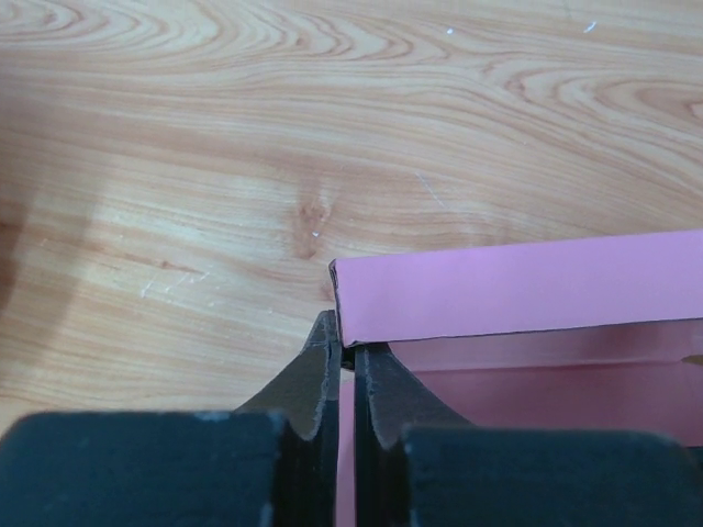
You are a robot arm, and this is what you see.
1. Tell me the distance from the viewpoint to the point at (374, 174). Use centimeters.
21.4 cm
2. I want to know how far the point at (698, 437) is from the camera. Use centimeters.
17.2 cm
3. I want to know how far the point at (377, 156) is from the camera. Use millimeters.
216 mm
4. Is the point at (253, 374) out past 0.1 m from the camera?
yes
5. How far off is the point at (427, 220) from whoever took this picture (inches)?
8.1 in
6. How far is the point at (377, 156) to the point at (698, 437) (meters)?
0.168 m
